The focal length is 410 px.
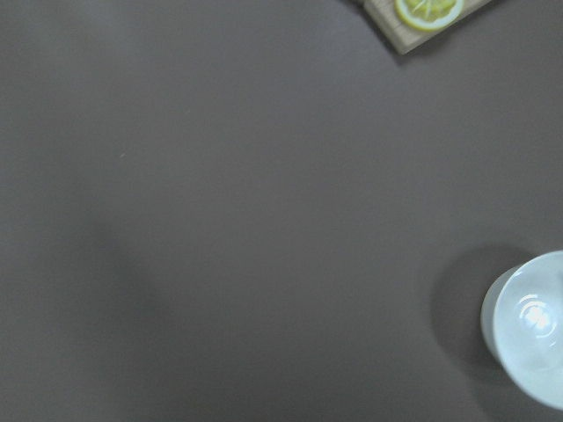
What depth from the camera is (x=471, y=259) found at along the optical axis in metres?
0.35

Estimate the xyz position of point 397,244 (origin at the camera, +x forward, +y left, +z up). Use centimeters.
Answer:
(35.3, -9.9, -2.7)

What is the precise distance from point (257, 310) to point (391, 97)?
0.732ft

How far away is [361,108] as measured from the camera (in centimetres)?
36.6

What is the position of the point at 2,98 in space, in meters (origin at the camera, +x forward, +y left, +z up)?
(0.368, 0.253, 0.104)

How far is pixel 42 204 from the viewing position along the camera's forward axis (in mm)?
358

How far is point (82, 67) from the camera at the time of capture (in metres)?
0.37

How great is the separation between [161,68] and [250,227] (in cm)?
16.6

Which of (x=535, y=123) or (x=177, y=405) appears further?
(x=535, y=123)

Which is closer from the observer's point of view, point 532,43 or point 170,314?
point 170,314

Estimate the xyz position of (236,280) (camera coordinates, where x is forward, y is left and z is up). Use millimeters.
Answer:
(350, 39, -58)

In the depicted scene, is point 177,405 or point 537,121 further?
point 537,121

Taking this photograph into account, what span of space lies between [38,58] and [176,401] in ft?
1.08

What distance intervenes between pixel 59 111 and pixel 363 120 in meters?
0.27

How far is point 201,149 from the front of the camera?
0.36 metres

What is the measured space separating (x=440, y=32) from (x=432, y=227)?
0.18 m

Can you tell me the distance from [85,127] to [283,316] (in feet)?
0.79

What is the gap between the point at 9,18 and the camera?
1.231ft

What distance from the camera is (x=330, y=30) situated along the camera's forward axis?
374 mm

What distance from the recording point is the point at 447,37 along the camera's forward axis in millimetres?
373

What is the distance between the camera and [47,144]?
14.30 inches
